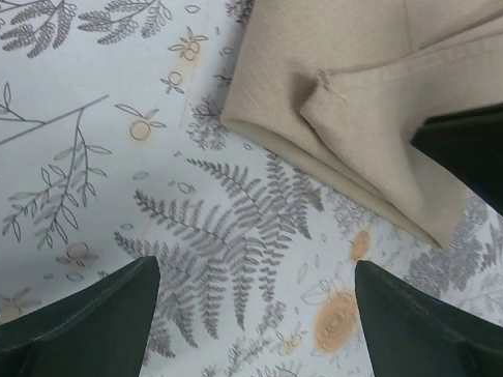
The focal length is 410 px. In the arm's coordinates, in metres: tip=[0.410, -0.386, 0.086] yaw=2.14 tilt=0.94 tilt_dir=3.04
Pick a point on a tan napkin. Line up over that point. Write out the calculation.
Tan napkin: pixel (355, 54)
Where the gripper would land: (177, 239)
Error right in the picture ≈ 0.109 m
Error up in the picture ≈ 0.095 m
Picture right, in the arm's axes = (cos(yaw), sin(yaw)) = (cos(2.14), sin(2.14)) = (-0.539, 0.842)
Picture up, in the arm's axes = (-sin(yaw), cos(yaw)) = (-0.842, -0.539)
Move = error right × picture right + error up × picture up = 0.109 × (-0.539, 0.842) + 0.095 × (-0.842, -0.539) = (-0.139, 0.041) m
New position = tip + move = (0.410, -0.386) + (-0.139, 0.041) = (0.271, -0.345) m
Length of the move = √((-0.139)² + 0.041²) = 0.145 m
Lined up to begin with (within 0.02 m)? 0.145 ≥ 0.02, so no
